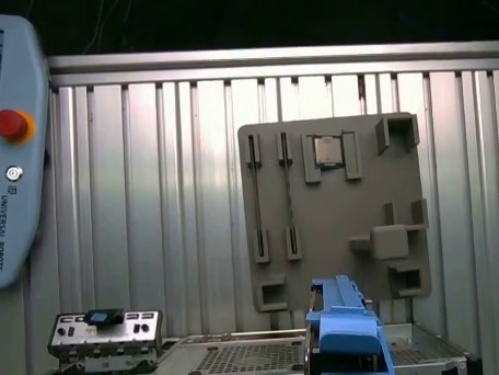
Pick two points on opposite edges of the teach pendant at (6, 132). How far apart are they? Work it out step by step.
True size ≈ 29.3 cm
Edges: (6, 15), (6, 287)
Size in pixels = 287 - 15 = 272 px
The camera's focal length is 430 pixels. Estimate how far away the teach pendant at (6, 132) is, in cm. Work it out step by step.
Depth = focal length · true size / size in pixels = 430 · 29.3 / 272 = 46.3 cm
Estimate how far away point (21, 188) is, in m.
0.457
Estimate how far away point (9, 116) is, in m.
0.441
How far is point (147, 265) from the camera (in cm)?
49.4
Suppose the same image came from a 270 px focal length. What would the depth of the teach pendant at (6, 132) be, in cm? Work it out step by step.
Depth = focal length · true size / size in pixels = 270 · 29.3 / 272 = 29.1 cm
